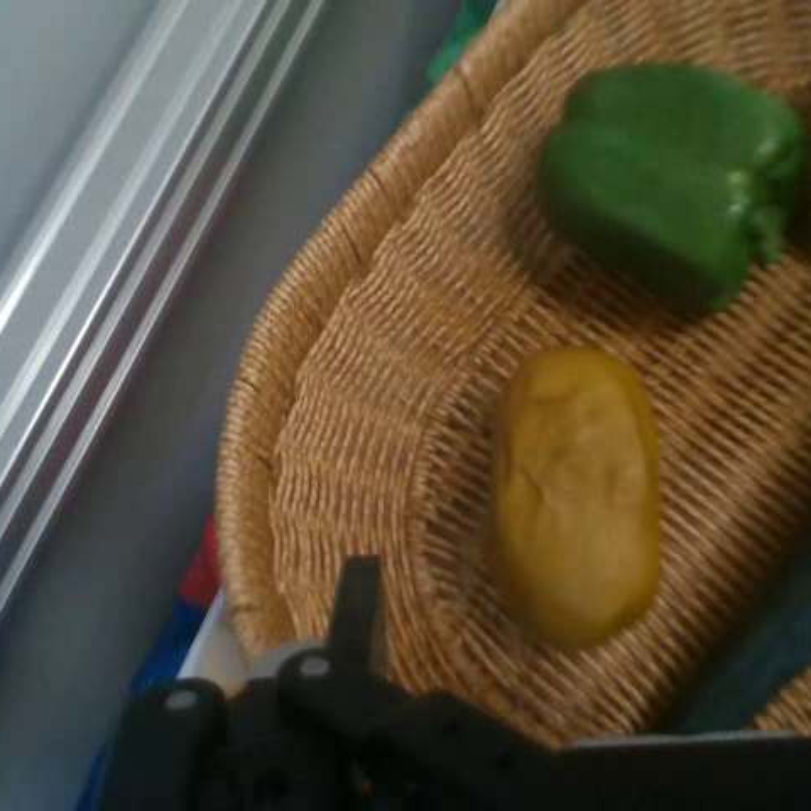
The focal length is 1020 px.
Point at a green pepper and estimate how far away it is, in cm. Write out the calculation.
Pixel: (671, 178)
Endpoints: (561, 115), (785, 231)
Apparent span = √((785 − 561)² + (231 − 115)²) = 252 px
Actual span ≈ 8.4 cm
Depth = focal length × actual span / apparent span = 1020 × 8.4 / 252 = 34.0 cm
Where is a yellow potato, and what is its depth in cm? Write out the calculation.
Pixel: (575, 494)
Endpoints: (576, 348), (576, 649)
Apparent span = 649 − 348 = 301 px
Actual span ≈ 9.6 cm
Depth = focal length × actual span / apparent span = 1020 × 9.6 / 301 = 32.5 cm
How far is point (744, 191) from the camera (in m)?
0.32
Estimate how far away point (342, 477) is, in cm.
36.4
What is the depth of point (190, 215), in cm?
46.3
